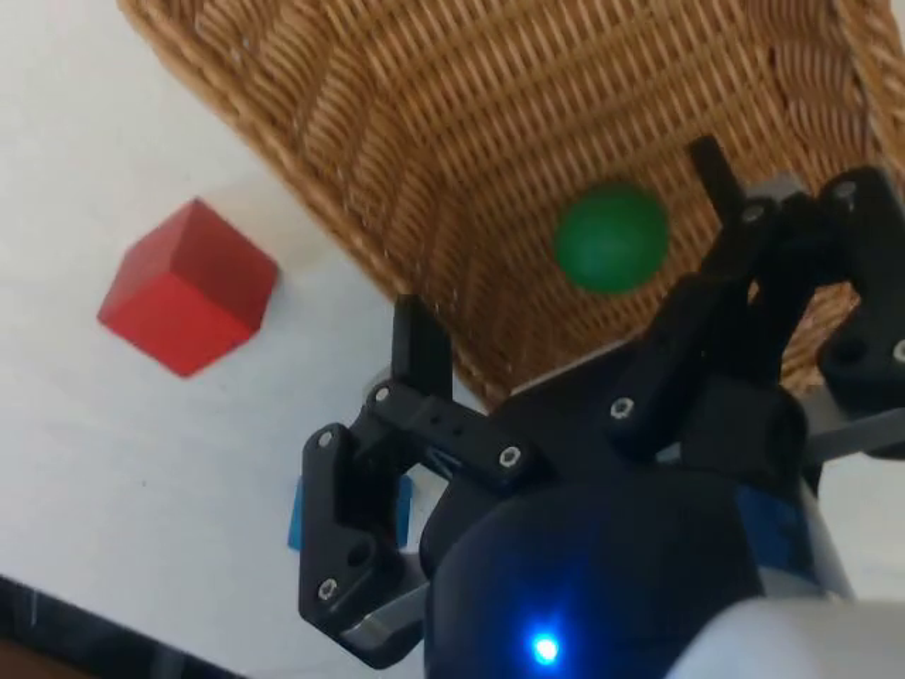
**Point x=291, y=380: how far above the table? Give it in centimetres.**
Around 0.0 centimetres

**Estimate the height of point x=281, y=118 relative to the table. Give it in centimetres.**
Around 5.8 centimetres

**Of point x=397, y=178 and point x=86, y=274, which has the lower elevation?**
Point x=86, y=274

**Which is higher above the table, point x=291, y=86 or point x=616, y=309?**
Point x=291, y=86

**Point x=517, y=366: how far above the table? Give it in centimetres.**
Around 4.6 centimetres

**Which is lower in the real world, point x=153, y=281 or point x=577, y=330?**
Point x=577, y=330

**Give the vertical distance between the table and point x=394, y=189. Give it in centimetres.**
Around 3.9 centimetres

